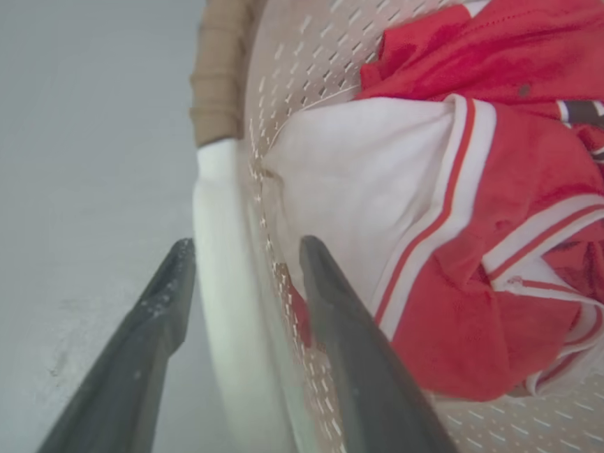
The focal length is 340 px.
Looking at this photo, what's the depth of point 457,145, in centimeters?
16.4 centimeters
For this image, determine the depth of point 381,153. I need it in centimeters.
17.4 centimeters
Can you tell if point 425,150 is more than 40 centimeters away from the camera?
no
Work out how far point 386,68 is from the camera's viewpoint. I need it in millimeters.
194 millimeters
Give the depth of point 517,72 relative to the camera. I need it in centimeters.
17.2 centimeters
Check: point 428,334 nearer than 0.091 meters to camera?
no
